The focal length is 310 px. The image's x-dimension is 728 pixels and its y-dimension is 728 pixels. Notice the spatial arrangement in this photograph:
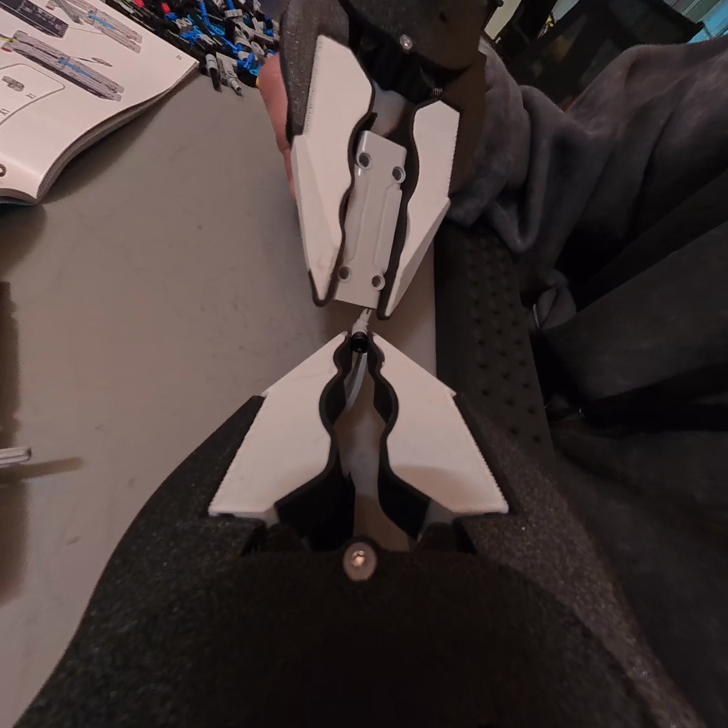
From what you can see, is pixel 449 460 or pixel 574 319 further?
pixel 574 319

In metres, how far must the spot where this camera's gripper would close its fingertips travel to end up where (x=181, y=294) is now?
0.10

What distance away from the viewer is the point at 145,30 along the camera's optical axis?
220 mm

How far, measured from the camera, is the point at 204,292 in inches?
6.47

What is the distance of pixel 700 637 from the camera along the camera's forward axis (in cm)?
16.3

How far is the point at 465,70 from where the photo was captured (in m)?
0.14

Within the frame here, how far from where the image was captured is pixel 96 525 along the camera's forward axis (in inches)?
4.23

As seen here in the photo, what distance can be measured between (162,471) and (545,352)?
354 mm

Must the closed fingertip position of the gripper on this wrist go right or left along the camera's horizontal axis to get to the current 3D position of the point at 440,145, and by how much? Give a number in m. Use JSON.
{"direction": "right", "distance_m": 0.036}

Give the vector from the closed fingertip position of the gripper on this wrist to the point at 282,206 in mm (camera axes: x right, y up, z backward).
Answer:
(-59, 100, -69)

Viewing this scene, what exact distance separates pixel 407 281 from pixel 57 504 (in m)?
0.16

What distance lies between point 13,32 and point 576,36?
59.25 inches

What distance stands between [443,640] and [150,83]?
0.31 m

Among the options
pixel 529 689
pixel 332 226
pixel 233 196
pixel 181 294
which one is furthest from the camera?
pixel 233 196

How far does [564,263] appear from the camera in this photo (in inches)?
15.29

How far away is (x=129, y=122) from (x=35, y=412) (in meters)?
0.18

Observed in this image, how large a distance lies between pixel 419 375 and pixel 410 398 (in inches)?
0.52

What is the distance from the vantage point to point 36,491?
10.4cm

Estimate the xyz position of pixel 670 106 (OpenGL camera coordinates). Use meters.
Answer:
(0.266, 0.224, -0.266)

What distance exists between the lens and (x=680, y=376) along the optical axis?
218 millimetres

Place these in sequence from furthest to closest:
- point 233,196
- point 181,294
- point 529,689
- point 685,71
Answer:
point 685,71 → point 233,196 → point 181,294 → point 529,689

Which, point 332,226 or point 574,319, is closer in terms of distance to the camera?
point 332,226

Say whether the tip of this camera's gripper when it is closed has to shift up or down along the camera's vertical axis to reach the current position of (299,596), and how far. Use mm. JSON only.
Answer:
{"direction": "down", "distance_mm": 50}

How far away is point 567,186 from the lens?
30.6cm

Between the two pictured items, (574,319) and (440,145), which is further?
(574,319)

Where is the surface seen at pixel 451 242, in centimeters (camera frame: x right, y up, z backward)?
(8.2, 11.5, -28.9)

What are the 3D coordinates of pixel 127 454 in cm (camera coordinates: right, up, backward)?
(-9.3, -3.5, -12.0)
